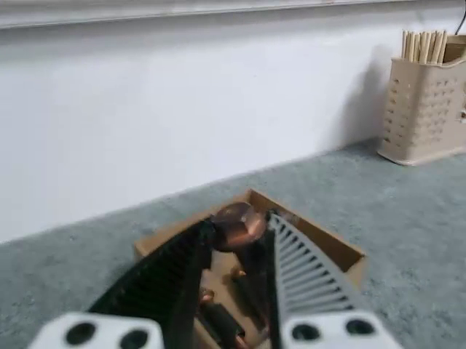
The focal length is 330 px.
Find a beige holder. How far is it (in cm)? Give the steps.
Position in the image: (429, 95)
Edge pixels: (421, 63), (421, 163)
Span in the image = 163 − 63 = 100 px
Real span ≈ 16.5 cm
Depth = focal length × real span / span in the image = 330 × 16.5 / 100 = 54.5 cm
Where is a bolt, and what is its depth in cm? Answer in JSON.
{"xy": [234, 227], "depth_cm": 11.1}
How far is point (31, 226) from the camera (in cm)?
41.4
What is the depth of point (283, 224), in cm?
11.3
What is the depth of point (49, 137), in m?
0.382
